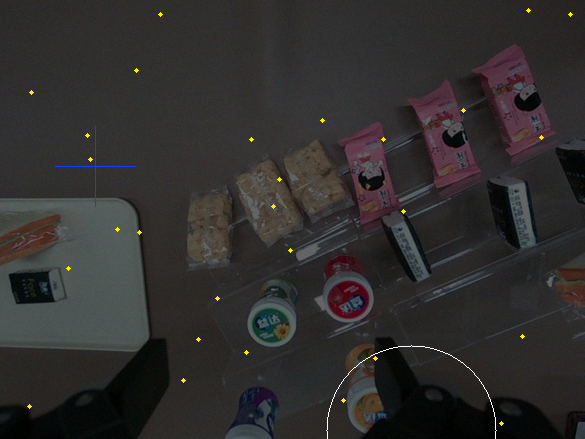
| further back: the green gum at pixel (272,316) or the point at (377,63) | point at (377,63) |
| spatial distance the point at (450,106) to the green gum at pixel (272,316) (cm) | 33.5 |
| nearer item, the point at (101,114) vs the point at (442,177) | point at (442,177) |
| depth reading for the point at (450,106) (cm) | 43.7 |
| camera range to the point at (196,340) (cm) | 60.0 |
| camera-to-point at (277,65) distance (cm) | 50.5 |
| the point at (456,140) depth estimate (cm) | 43.9 |
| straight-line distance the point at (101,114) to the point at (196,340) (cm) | 39.6 |
